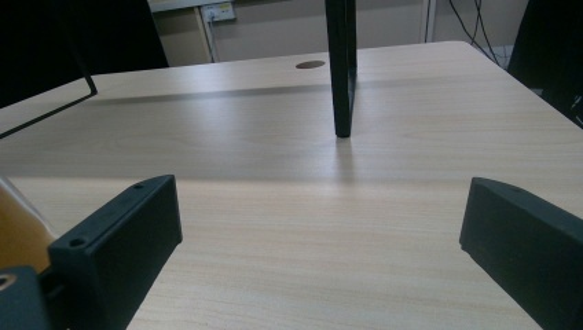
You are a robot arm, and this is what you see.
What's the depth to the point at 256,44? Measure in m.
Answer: 1.4 m.
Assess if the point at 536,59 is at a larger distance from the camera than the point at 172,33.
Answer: No.
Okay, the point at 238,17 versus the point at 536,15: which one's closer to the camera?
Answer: The point at 536,15.
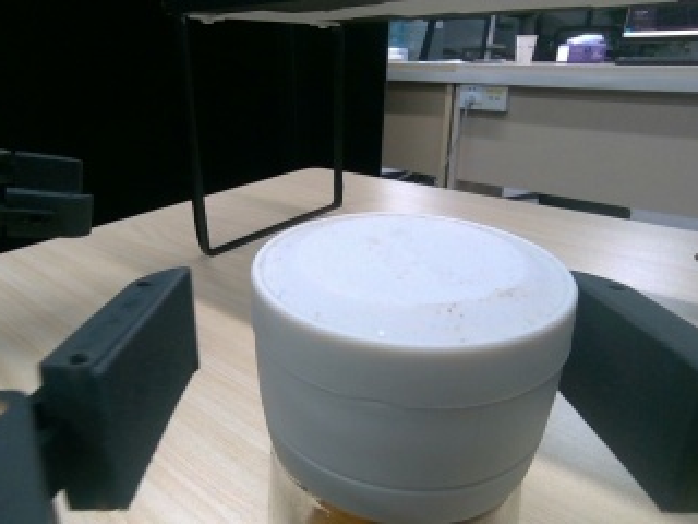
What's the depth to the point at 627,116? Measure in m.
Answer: 1.2 m.
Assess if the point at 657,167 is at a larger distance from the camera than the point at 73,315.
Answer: Yes.
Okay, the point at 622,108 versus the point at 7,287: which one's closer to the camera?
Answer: The point at 7,287.
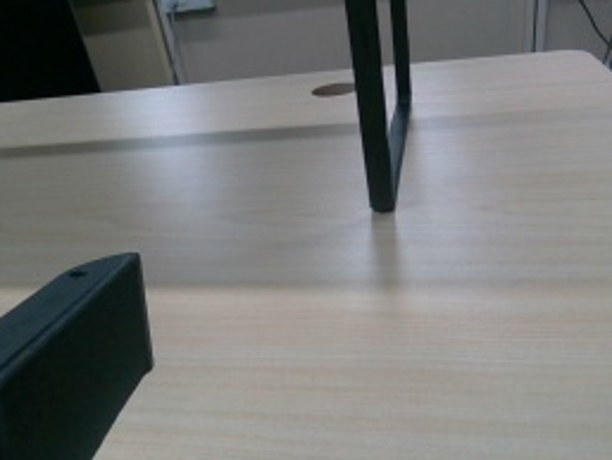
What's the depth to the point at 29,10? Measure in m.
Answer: 1.4 m.
